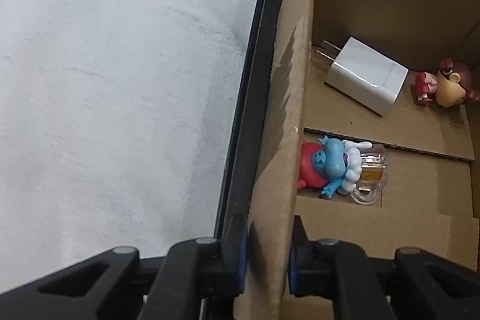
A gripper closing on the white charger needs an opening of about 4.7 cm.
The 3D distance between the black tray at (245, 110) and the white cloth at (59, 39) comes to 15.4 cm.
